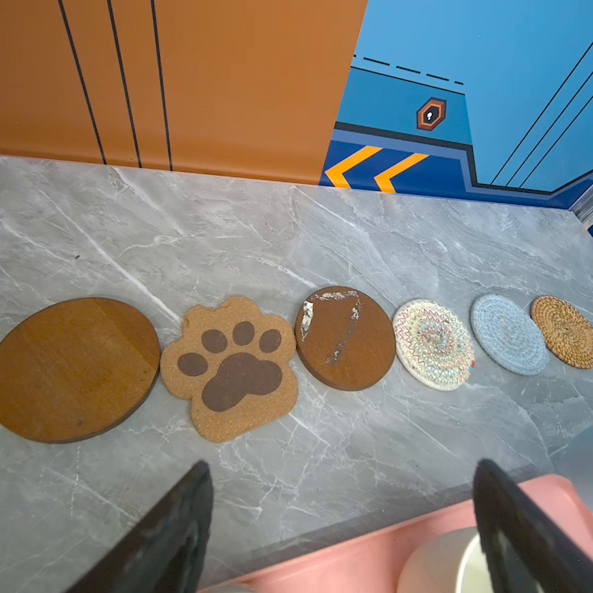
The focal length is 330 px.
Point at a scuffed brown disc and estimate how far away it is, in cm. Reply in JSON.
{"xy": [71, 371], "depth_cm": 25.2}
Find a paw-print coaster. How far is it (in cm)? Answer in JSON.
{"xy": [226, 369], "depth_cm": 29.2}
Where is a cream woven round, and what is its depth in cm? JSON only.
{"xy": [434, 344], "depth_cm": 37.7}
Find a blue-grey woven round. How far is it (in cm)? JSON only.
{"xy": [510, 336], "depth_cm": 42.2}
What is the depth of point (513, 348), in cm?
41.3
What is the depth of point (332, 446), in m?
0.290
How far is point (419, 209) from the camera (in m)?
0.525
